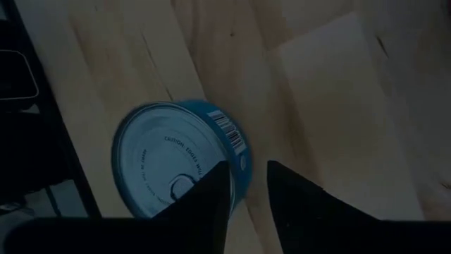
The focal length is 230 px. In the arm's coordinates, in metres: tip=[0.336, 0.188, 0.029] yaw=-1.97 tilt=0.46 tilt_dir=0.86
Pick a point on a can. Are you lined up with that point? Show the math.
Can: pixel (176, 137)
Where the gripper would land: (266, 147)
Offset right in the image ~ -0.039 m
Offset up in the image ~ 0.011 m
Image right, in the arm's axes = (cos(yaw), sin(yaw)) = (cos(-1.97), sin(-1.97)) = (-0.389, -0.921)
Image up, in the arm's axes = (-sin(yaw), cos(yaw)) = (0.921, -0.389)
Move = offset right * image right + offset up * image up = -0.039 * (-0.389, -0.921) + 0.011 * (0.921, -0.389) = (0.025, 0.032) m
Goal = tip + move = (0.336, 0.188) + (0.025, 0.032) = (0.361, 0.220) m
Distance to move = sqrt(0.025**2 + 0.032**2) = 0.041 m
Lined up (within 0.02 m)? 0.041 >= 0.02, so no
